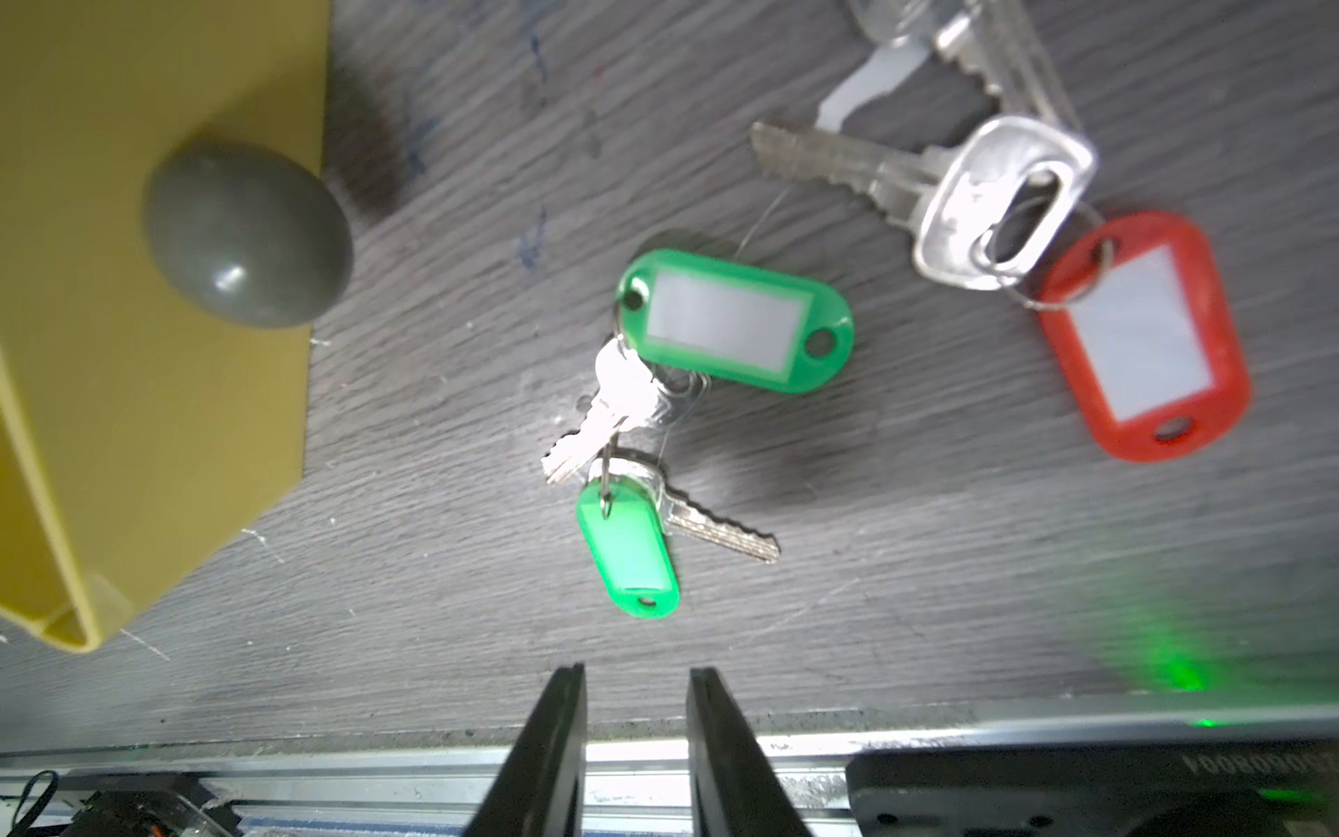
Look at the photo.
- Using the usual image convention with the origin at the top-left corner, which has a greater row index: the green tag near column 718, row 318 or the silver key near column 681, row 515?
- the silver key
- Scanning upward from the bottom edge of the image, which of the silver key near column 681, row 515 or the green tag near column 718, row 318 do you hit last?
- the green tag
